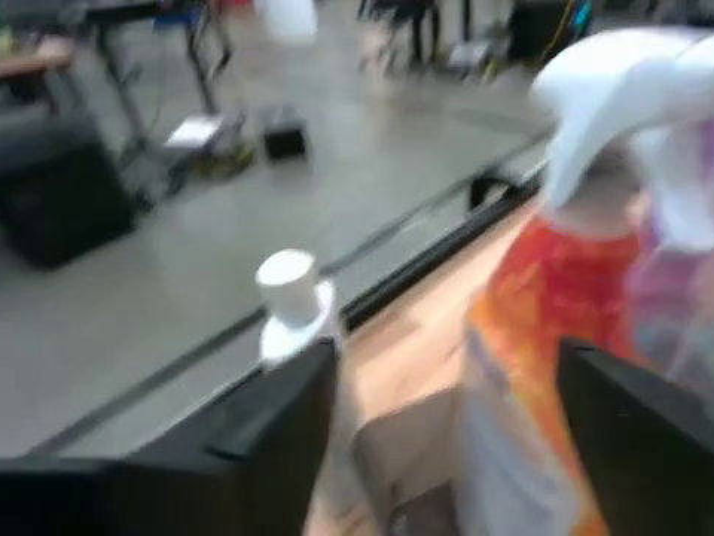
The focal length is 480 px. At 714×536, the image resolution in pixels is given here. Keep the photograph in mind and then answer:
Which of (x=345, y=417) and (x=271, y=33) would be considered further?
(x=271, y=33)

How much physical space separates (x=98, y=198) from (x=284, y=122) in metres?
1.214

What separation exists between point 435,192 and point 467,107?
1307mm

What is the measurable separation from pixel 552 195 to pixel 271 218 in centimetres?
242.9

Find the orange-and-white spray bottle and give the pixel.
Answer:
[551,343]

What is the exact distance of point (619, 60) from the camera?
6.34 inches

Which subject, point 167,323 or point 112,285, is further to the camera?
point 112,285

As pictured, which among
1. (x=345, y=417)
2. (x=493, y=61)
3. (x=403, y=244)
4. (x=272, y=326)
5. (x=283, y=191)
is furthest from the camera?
(x=493, y=61)

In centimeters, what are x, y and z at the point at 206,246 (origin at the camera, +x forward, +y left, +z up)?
(240.3, 71.8, 10.4)

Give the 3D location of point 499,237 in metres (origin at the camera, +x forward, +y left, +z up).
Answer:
(0.552, -0.167, 0.036)

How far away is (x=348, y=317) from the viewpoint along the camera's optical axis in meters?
0.461

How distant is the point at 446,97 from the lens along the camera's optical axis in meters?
3.747

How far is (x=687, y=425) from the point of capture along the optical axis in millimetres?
62

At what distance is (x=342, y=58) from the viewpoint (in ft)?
16.645

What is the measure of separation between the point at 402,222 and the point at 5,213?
1.727 metres

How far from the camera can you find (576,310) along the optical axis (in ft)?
0.633

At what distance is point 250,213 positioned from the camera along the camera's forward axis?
2.629m

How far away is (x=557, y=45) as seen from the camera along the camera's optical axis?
12.413ft
